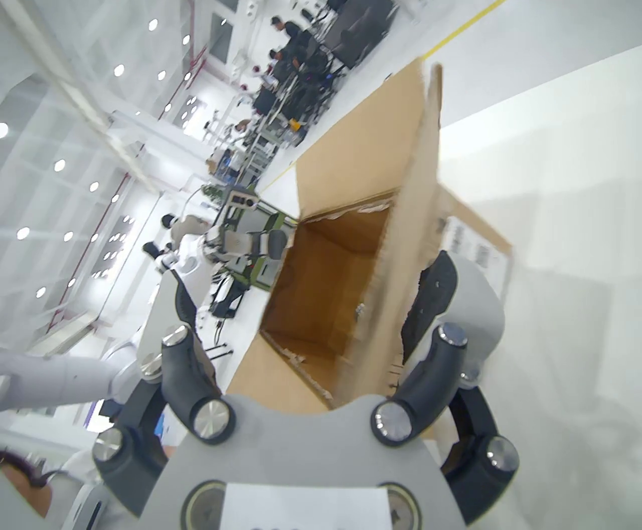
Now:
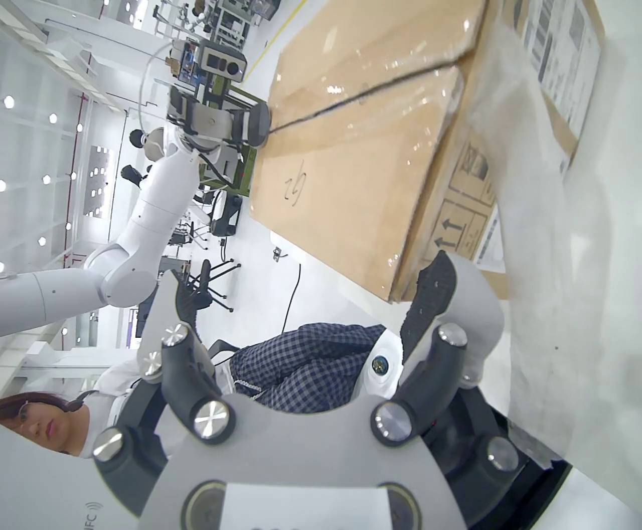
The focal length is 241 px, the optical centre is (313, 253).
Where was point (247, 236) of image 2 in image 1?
[246, 321]
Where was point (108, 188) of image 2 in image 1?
[122, 254]
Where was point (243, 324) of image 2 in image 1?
hidden
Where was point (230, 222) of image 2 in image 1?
[232, 305]
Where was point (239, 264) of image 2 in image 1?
[232, 350]
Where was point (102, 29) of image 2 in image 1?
[158, 128]
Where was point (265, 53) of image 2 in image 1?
[289, 169]
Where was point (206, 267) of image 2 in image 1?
hidden
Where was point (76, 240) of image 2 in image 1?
[74, 297]
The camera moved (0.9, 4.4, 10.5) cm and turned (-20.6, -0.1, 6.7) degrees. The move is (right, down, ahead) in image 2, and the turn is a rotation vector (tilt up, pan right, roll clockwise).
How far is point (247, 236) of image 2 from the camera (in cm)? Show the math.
Match in image 1: (246, 321)
Lens distortion: small
With the camera's turn undone = (246, 321) rotated by (20.6, 0.1, -6.7) degrees = (252, 240)
Disparity in x = 252 - 247 = 5 px, too small to triangulate
Estimated depth ≈ 280.1 cm
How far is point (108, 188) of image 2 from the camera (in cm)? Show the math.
Match in image 1: (122, 254)
Lens distortion: too large to triangulate
Estimated depth ≈ 504.0 cm
